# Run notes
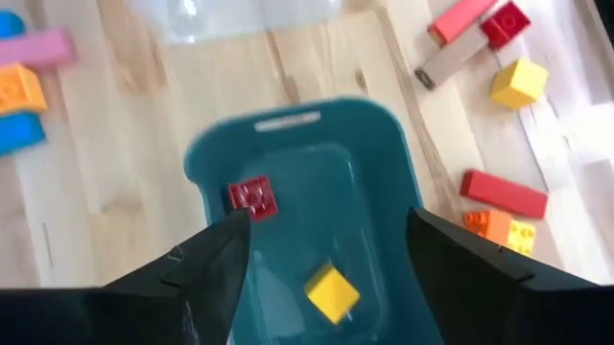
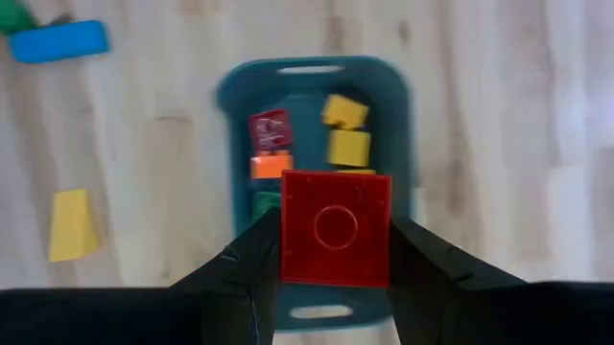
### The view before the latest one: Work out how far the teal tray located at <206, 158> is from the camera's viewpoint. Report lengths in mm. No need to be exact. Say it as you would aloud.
Two hundred twelve millimetres.

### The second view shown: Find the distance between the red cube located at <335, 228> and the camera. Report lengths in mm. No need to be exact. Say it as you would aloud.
Eighty-six millimetres.

